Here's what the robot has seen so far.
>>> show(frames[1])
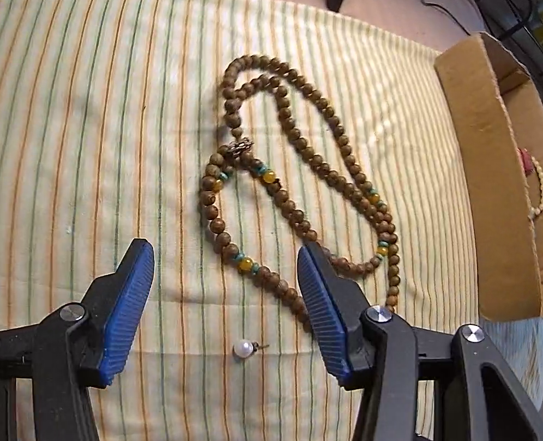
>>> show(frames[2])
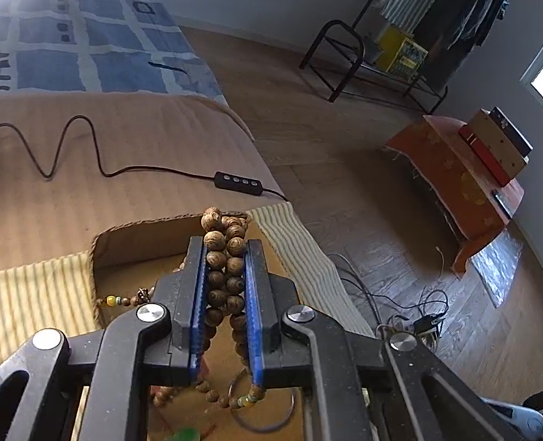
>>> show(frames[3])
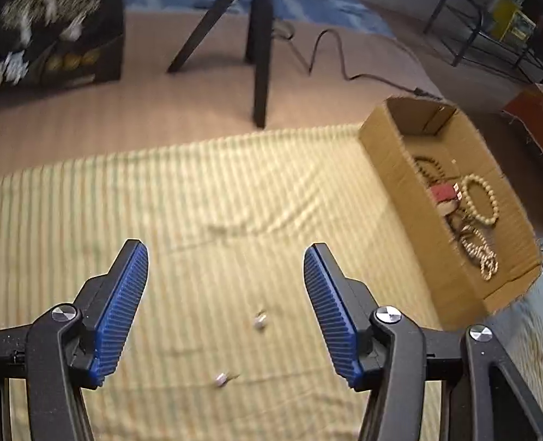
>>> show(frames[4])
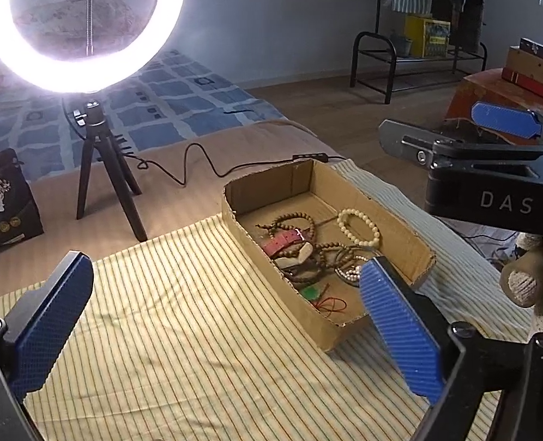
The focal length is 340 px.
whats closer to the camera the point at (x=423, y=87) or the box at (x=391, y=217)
The box at (x=391, y=217)
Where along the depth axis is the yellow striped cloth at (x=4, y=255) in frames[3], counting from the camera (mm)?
Around 200 mm
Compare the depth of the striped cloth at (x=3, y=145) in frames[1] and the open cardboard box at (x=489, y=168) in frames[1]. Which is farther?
The open cardboard box
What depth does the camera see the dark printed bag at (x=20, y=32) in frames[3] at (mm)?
Around 209 mm
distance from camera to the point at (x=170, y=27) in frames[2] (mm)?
Around 709 mm
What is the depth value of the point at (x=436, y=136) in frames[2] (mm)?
Around 1427 mm
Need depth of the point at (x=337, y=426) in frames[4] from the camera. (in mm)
Around 280 mm
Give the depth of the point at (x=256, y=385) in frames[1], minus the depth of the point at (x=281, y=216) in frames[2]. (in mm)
-317 mm
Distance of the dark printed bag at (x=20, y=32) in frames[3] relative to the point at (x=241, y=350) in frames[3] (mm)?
Around 339 mm
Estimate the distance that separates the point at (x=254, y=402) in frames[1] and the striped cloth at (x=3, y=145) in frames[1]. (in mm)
Around 167 mm
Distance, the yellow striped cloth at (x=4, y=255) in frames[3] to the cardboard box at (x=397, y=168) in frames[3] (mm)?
Around 370 mm
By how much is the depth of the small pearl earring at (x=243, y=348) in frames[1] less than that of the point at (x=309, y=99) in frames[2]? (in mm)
1473 mm
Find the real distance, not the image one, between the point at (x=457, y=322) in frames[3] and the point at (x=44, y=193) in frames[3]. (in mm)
Around 395 mm
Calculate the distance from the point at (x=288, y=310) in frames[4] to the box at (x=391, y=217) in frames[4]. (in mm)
Around 180 mm
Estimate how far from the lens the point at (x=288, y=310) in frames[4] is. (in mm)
Around 387 mm
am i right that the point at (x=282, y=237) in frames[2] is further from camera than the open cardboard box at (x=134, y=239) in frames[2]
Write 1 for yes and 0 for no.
1
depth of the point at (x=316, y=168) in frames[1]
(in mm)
Around 187 mm
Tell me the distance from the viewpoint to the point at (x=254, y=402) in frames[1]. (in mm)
Around 149 mm
